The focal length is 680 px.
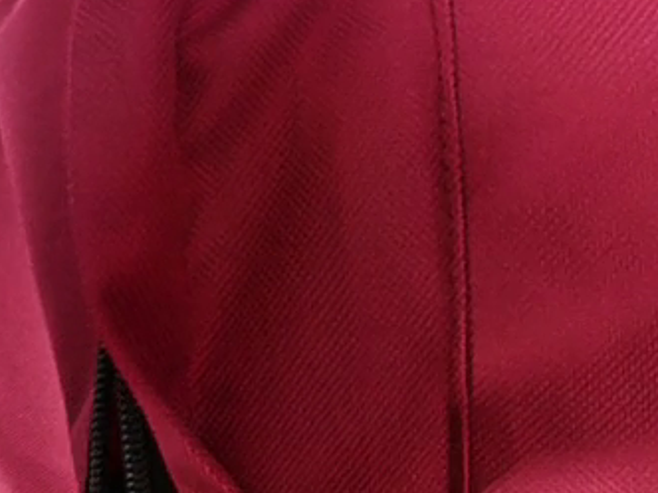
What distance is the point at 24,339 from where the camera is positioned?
181mm

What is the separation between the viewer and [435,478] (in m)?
0.12

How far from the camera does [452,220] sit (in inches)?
4.99

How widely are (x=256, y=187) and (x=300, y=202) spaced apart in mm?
11

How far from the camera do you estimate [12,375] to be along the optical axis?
18.2cm

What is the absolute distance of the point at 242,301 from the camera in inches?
5.49

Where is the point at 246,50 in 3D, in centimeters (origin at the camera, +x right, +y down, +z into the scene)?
(-1.9, -4.5, 15.2)

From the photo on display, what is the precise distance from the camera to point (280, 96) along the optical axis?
0.481 ft

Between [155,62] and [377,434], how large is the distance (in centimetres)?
9.3

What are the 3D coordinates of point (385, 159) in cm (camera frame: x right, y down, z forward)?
(1.1, -1.7, 13.4)

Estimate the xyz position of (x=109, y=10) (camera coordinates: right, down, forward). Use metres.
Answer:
(-0.050, -0.054, 0.144)

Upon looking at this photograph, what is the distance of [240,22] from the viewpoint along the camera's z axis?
15.4 centimetres

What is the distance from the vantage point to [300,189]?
5.54 inches

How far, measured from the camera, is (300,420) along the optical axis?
0.421 feet
